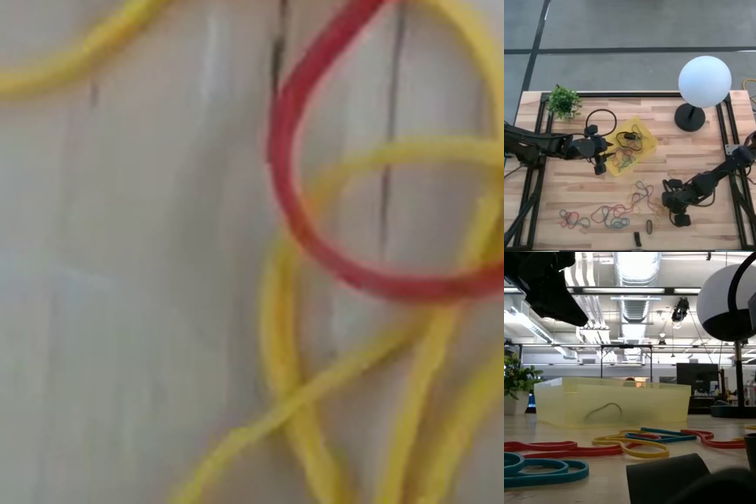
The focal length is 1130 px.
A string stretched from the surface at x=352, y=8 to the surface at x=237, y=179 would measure 2.0 cm.
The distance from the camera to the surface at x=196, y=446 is 11.6 cm.
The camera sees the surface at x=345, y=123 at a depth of 11.5 cm.
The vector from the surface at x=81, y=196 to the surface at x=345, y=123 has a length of 2.9 cm.
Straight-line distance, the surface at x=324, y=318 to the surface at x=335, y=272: 0.5 cm.
